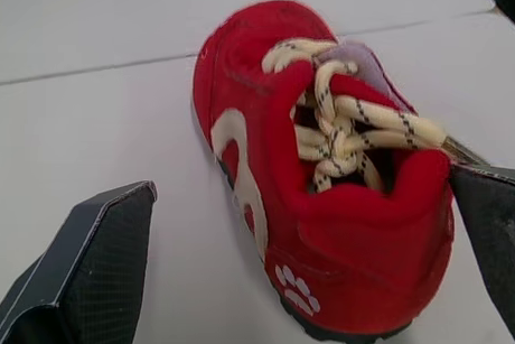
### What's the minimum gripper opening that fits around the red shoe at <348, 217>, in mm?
about 53 mm

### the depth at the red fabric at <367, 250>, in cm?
about 10 cm

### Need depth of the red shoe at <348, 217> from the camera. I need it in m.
about 0.09 m

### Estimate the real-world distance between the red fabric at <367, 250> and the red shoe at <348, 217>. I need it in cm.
about 1 cm

